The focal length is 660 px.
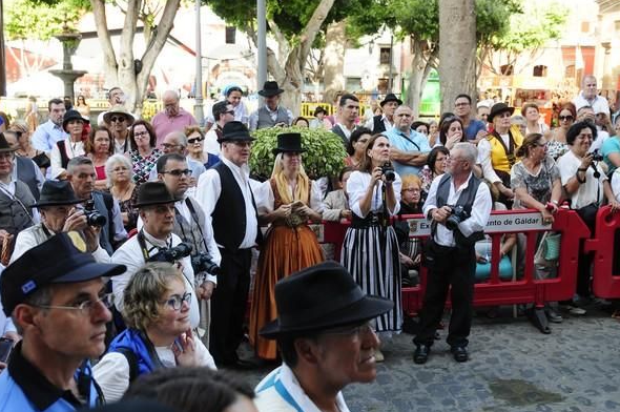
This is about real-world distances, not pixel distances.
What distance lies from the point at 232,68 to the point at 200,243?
48.9 meters

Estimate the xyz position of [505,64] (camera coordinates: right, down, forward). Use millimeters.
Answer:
(16627, -11991, 56265)

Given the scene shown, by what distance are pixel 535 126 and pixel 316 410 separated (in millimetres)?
7307

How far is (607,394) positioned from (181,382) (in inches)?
181

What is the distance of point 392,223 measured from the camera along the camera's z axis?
6.08 meters

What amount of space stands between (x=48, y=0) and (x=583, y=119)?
15.5 meters

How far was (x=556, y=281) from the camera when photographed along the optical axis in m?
6.80

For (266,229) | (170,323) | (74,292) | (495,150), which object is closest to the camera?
(74,292)

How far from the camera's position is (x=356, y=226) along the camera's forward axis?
231 inches

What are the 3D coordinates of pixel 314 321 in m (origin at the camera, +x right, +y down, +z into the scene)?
(0.02, 0.39, 2.25)

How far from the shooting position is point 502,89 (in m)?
37.7

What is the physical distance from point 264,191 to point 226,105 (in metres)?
3.22

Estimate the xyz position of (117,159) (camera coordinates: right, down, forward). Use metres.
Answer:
(-1.61, -0.39, 5.56)

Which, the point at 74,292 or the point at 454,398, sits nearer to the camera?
the point at 74,292

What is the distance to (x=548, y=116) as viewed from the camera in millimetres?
24277

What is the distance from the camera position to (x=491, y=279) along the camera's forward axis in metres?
6.72

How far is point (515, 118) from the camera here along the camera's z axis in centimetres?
931

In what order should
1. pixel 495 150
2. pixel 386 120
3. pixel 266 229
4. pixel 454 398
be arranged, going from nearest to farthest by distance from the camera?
pixel 454 398 < pixel 266 229 < pixel 495 150 < pixel 386 120

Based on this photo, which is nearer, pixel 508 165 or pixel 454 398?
pixel 454 398

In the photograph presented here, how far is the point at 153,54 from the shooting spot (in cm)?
1840

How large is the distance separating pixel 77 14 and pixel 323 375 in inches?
1154

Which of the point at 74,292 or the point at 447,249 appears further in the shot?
the point at 447,249

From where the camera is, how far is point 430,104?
1222 inches
